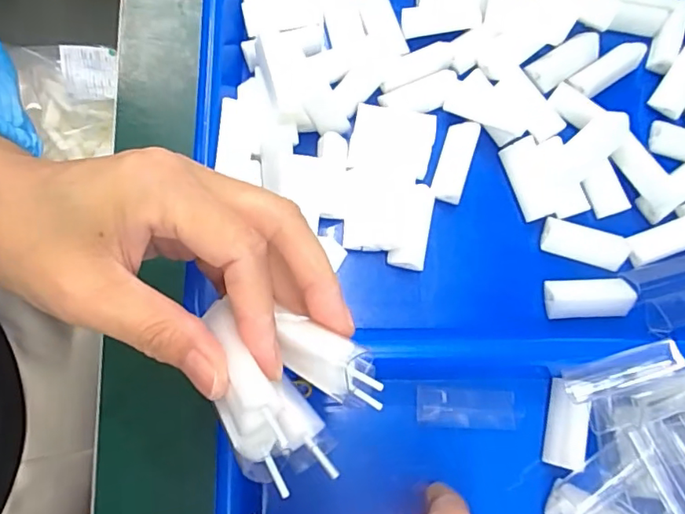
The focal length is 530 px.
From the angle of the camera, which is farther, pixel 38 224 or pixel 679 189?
pixel 679 189

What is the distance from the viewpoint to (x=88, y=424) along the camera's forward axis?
0.354m

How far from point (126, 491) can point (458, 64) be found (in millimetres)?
300

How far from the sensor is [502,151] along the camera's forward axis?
0.310m

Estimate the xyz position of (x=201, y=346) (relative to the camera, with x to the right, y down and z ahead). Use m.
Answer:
(-0.049, 0.032, 0.184)

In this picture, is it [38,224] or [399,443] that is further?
[399,443]

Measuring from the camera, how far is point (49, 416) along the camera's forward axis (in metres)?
0.324

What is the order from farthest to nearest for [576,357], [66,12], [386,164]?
1. [66,12]
2. [386,164]
3. [576,357]

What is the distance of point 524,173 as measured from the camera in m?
0.308

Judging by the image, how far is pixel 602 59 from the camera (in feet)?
1.062

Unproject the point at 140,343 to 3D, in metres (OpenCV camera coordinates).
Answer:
(-0.072, 0.031, 0.186)

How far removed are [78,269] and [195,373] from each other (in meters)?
0.053

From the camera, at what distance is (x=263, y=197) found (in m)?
0.202

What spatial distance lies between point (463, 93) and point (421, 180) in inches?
2.40

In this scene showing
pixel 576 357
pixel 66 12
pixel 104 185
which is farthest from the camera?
pixel 66 12

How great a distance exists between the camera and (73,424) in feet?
1.117

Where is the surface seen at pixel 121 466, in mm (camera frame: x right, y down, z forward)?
(-116, 109, 275)

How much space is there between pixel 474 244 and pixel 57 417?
10.91 inches

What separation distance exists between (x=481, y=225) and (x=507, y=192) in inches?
1.01

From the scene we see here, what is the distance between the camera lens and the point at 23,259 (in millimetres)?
182

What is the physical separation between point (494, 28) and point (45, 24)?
1219mm

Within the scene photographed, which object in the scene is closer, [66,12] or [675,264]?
[675,264]

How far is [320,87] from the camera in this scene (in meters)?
0.293
